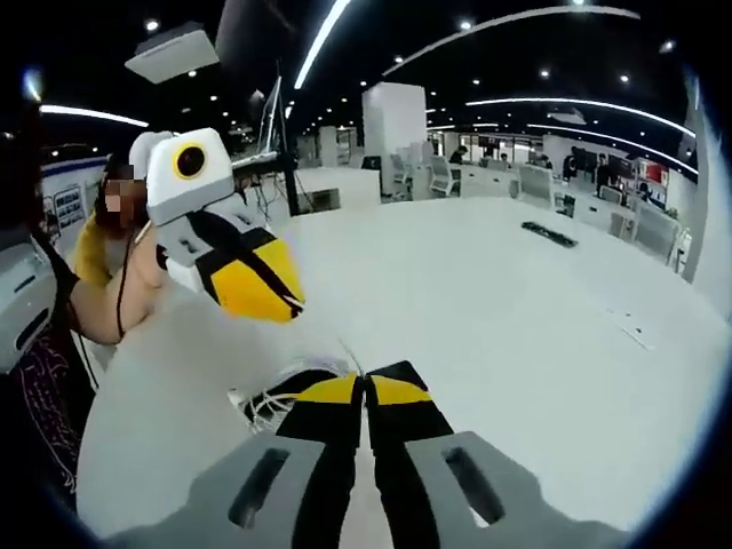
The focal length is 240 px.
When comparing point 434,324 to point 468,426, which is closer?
point 468,426

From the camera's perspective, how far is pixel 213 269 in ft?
0.39

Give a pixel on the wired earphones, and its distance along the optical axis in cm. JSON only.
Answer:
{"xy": [280, 403], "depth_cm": 13.4}

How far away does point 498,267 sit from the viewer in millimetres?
320

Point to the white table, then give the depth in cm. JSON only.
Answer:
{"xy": [515, 332], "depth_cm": 20.1}

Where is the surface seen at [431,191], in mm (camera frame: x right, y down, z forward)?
(1003, -1208, 3343)

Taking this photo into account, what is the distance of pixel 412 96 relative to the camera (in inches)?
145.15

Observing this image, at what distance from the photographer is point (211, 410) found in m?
0.14

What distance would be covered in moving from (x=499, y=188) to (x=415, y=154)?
188.2cm

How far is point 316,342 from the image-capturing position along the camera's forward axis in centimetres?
21.0

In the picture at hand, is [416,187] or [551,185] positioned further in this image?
[416,187]

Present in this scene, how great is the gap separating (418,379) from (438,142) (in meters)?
5.58

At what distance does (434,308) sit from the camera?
246 mm

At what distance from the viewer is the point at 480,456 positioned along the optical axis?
44mm

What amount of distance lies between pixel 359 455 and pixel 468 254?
330 mm

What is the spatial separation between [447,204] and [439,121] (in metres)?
5.48

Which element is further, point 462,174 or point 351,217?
point 462,174

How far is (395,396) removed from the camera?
8.9 cm

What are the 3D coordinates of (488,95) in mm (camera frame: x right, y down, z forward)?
(2533, -3603, 3416)
